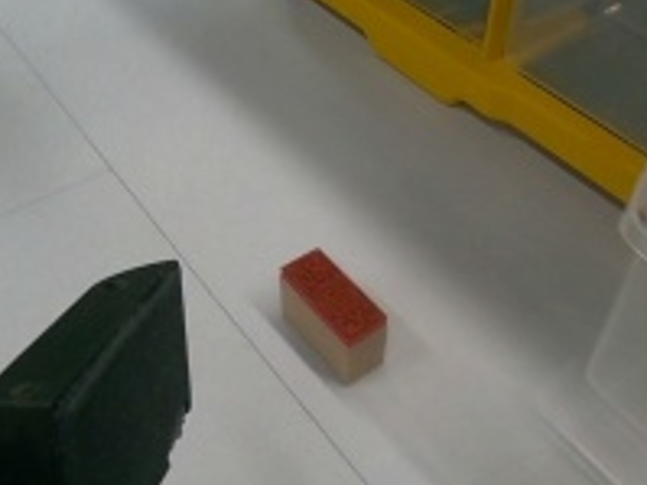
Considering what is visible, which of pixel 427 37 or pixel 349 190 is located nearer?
pixel 349 190

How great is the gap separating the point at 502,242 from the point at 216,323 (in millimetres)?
105

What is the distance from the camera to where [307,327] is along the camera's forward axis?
8.61 inches

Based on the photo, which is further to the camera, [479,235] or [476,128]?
[476,128]

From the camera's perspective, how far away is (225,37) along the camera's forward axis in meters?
0.34

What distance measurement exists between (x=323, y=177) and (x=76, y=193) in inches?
3.70

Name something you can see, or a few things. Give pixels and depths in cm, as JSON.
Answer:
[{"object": "yellow organizer", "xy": [466, 43], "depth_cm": 29.5}]

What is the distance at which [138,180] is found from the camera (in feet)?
0.92

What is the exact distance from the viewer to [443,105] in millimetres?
307

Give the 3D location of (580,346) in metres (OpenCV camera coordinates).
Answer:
(0.083, 0.034, 0.222)

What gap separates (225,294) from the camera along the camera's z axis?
24.1 centimetres

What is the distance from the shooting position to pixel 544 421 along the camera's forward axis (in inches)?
8.03

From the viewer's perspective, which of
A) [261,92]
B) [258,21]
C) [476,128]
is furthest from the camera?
[258,21]

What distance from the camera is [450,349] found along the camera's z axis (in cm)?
22.2

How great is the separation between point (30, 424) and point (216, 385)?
15.3 cm

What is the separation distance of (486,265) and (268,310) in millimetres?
77

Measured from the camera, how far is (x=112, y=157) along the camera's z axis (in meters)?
0.29

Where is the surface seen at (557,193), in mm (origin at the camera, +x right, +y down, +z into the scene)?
(91, -19, 269)
